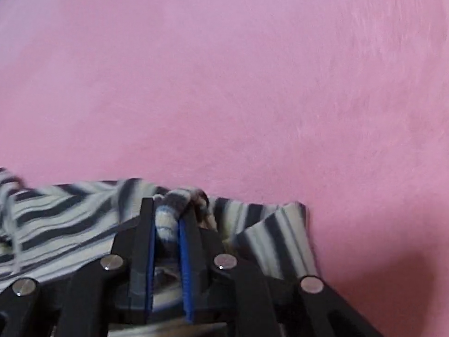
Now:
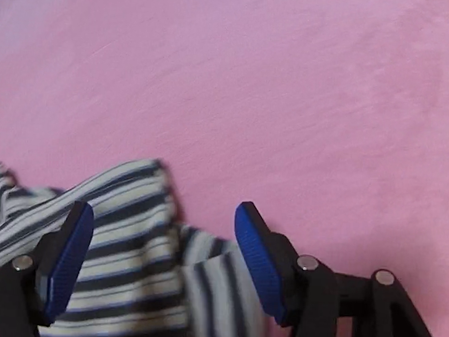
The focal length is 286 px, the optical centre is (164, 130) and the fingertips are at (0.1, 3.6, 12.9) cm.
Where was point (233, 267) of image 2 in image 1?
[280, 230]
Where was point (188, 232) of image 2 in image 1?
[219, 204]
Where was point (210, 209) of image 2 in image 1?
[238, 175]
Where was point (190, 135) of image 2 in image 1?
[205, 102]
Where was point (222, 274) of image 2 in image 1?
[268, 241]
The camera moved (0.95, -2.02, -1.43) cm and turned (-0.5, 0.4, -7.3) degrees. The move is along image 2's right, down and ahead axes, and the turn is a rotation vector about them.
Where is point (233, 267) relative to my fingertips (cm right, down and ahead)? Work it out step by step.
In image 1: (280, 230)
Lens distortion: noticeable, but triangulation still works here
Corrected for the turn = (280, 230) rotated by (0.5, -0.4, 7.3) degrees = (264, 241)
Disparity in x = 264 - 233 = 31 px
Pixels from centre = 264 - 164 = 100 px
Depth = (focal length · move right - pixels from centre · move ahead) / disparity = (286 · 0.95 - 100 · (-1.43)) / 31 = (271.7 - (-143)) / 31 = 414.7 / 31 = 13.4 cm
Right of the camera ≈ 3.6 cm
Down from the camera ≈ 7.1 cm
From the fingertips = (right, down, depth) - fingertips = (3.6, 7.1, 13.4) - (0.1, 3.6, 12.9) = (3.5, 3.5, 0.5) cm
If I closed now, would that point be between the fingertips? no
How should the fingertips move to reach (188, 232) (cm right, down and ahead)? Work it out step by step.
In image 1: (219, 204)
Lens distortion: too large to triangulate
Estimated depth ≈ 16.3 cm
Right of the camera ≈ 1.4 cm
Down from the camera ≈ 6.1 cm
From the fingertips = (right, down, depth) - fingertips = (1.4, 6.1, 16.3) - (0.1, 3.6, 12.9) = (1.3, 2.5, 3.4) cm
If I closed now, would that point be between the fingertips? no
